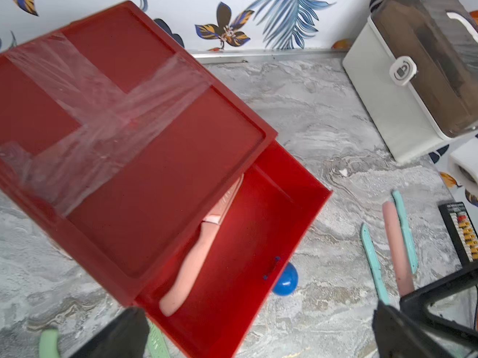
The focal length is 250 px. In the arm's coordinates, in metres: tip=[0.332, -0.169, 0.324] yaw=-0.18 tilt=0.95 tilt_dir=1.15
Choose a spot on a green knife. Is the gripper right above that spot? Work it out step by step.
Green knife: pixel (156, 348)
Where the gripper would land: (195, 312)
Gap right in the picture ≈ -0.046 m
Gap up in the picture ≈ -0.041 m
Picture right, in the arm's axes = (cos(yaw), sin(yaw)) = (cos(-0.18), sin(-0.18)) = (0.984, -0.179)
Picture up, in the arm's axes = (-sin(yaw), cos(yaw)) = (0.179, 0.984)
Move = gap right × picture right + gap up × picture up = -0.046 × (0.984, -0.179) + (-0.041) × (0.179, 0.984) = (-0.053, -0.032) m
Goal = tip + move = (0.332, -0.169) + (-0.053, -0.032) = (0.279, -0.201) m
Distance to move = √((-0.053)² + (-0.032)²) = 0.062 m
Lined up (within 0.02 m)? 0.062 ≥ 0.02, so no
